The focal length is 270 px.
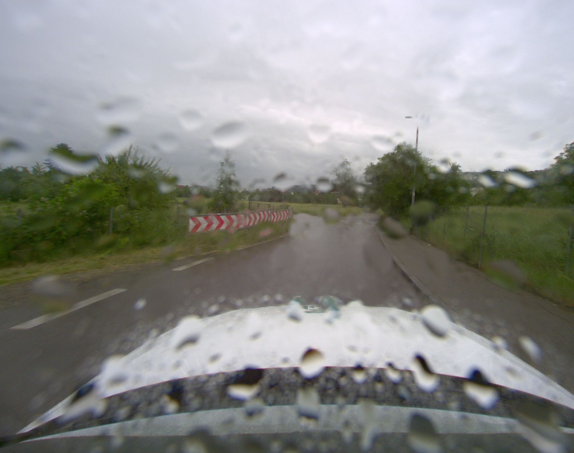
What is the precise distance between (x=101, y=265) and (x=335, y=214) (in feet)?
96.8

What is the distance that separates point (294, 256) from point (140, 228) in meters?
5.16

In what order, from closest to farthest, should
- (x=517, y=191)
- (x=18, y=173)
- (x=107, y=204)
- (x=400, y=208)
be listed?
1. (x=107, y=204)
2. (x=400, y=208)
3. (x=517, y=191)
4. (x=18, y=173)

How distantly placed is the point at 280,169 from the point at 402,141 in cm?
1789

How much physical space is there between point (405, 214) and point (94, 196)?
59.0 ft

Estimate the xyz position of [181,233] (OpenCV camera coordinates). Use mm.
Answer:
(-3618, 186, 9929)

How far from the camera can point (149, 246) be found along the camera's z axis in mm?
9208

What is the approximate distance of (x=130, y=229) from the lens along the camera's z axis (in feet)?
29.5

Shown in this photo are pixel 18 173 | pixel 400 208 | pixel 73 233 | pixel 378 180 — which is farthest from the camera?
pixel 18 173

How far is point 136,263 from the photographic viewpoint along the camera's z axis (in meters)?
7.52

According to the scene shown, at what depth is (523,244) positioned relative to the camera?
5.91 metres

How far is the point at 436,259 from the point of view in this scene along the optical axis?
6.99 metres

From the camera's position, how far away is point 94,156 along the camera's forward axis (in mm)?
25830

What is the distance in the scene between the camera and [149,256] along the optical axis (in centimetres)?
804

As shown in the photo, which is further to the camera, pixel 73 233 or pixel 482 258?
pixel 73 233

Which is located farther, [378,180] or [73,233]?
[378,180]

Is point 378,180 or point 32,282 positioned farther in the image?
point 378,180

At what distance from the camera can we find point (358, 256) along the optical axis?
8.09m

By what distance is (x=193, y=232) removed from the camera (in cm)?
946

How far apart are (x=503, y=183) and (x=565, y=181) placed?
53872 millimetres

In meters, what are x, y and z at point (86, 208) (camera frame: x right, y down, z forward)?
(-5.97, -0.60, 8.72)

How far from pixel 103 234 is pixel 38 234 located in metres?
1.39

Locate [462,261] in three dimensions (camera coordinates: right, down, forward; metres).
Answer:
(4.63, 0.92, 6.77)
